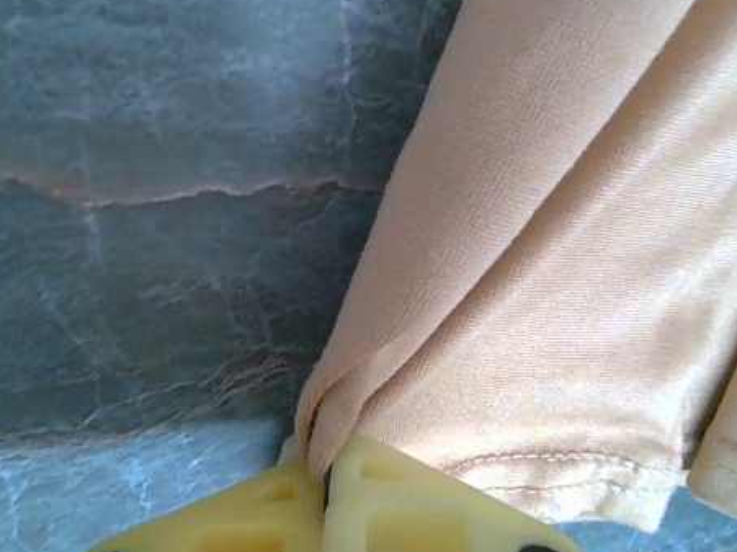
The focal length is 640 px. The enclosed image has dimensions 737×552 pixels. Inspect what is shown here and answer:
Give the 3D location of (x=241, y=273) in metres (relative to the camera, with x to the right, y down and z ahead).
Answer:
(-0.018, 0.000, 0.090)

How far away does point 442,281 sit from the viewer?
0.249ft

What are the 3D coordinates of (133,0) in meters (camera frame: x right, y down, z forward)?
(-0.025, -0.029, 0.064)

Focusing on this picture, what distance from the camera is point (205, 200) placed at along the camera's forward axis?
81mm

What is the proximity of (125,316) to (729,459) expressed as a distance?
0.13 metres

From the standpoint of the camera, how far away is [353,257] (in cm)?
9.7

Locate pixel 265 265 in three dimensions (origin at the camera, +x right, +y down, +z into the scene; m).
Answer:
(-0.015, -0.002, 0.091)

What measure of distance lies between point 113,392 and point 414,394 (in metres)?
0.04

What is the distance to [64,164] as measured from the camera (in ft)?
0.23

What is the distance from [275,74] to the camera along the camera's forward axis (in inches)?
2.98

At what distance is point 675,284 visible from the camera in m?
0.11

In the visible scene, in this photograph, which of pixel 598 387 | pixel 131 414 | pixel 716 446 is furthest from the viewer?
pixel 716 446

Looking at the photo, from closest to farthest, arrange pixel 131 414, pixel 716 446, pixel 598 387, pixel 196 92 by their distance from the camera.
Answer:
pixel 196 92 < pixel 131 414 < pixel 598 387 < pixel 716 446

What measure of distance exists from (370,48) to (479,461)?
0.07 m

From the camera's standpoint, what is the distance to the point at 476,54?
0.225 ft

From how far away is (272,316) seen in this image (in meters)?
0.10

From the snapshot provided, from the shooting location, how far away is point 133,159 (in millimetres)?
74

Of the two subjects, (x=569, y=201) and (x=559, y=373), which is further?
(x=559, y=373)

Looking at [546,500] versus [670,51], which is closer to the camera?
[670,51]

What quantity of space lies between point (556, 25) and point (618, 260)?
4.8 centimetres

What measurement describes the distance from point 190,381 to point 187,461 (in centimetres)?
1.8

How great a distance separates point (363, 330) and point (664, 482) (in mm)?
101

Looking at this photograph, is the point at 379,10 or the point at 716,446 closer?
the point at 379,10
